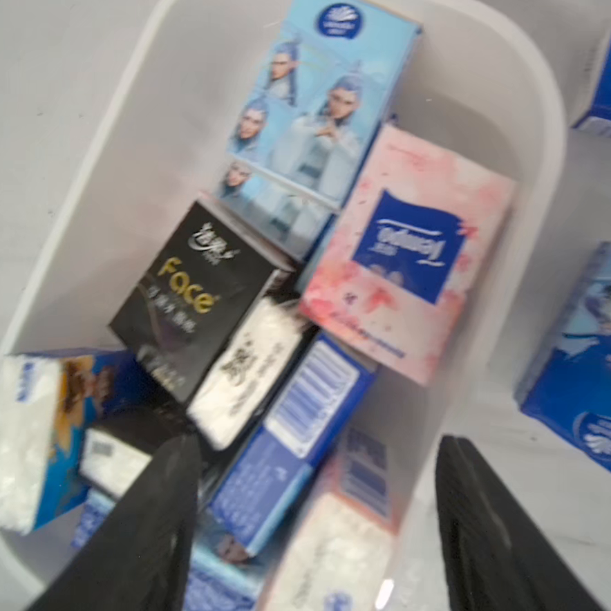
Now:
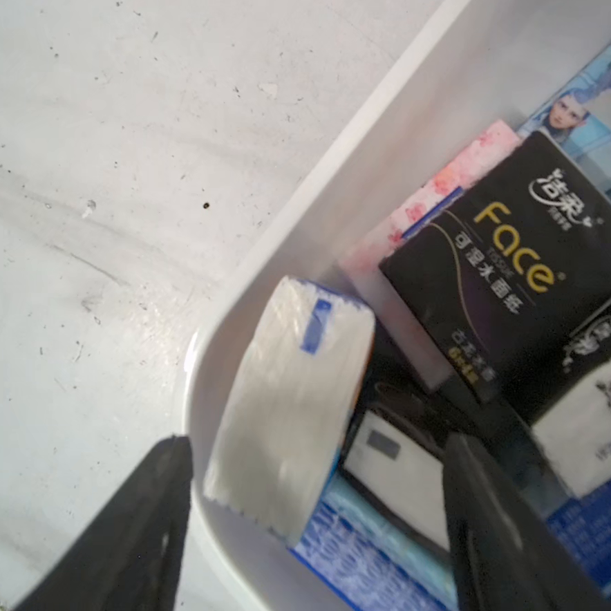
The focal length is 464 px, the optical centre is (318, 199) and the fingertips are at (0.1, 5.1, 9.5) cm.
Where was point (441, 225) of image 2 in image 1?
[141, 284]
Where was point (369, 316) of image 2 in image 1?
[60, 366]
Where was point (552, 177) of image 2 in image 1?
[204, 229]
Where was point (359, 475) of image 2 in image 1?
[89, 475]
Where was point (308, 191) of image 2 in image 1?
[34, 283]
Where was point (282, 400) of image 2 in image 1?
[2, 437]
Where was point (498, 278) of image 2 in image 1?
[178, 311]
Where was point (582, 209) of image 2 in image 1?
[225, 247]
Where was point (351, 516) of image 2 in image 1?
[96, 504]
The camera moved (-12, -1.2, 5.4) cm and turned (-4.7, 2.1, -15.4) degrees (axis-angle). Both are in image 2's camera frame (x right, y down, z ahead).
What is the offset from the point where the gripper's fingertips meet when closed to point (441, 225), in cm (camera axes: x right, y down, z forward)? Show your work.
Same point in image 1: (141, 284)
Lens distortion: small
With the camera's turn undone = (141, 284) rotated by (4.7, -2.1, 15.4) degrees = (111, 194)
Disparity in x = 111 - 441 = -330 px
Pixels from centre = 111 - 318 = -207 px
Depth = (focal length · move right - pixels from centre · move ahead) / disparity = (464 · (-12) - (-207) · 5.4) / (-330) = (-5568 - (-1117.8)) / (-330) = -4450.2 / (-330) = 13.5 cm
Right of the camera = (x - centre x) · depth / focal length = (441 - 318) · 13.5 / 464 = 3.6 cm
Down from the camera = (y - centre y) · depth / focal length = (225 - 199) · 13.5 / 464 = 0.8 cm
From the fingertips = (right, down, depth) - fingertips = (3.6, 0.8, 13.5) - (0.1, 5.1, 9.5) = (3.5, -4.3, 4.0) cm
Between the fingers? no
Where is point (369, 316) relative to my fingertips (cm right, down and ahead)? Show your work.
Same point in image 1: (60, 366)
Lens distortion: small
With the camera's turn undone = (60, 366) rotated by (4.7, -2.1, 15.4) degrees = (12, 252)
Disparity in x = 12 - 369 = -357 px
Pixels from centre = 12 - 318 = -306 px
Depth = (focal length · move right - pixels from centre · move ahead) / disparity = (464 · (-12) - (-306) · 5.4) / (-357) = (-5568 - (-1652.4)) / (-357) = -3915.6 / (-357) = 11.0 cm
Right of the camera ≈ 1.2 cm
Down from the camera ≈ 2.6 cm
From the fingertips = (right, down, depth) - fingertips = (1.2, 2.6, 11.0) - (0.1, 5.1, 9.5) = (1.1, -2.5, 1.5) cm
Between the fingers? no
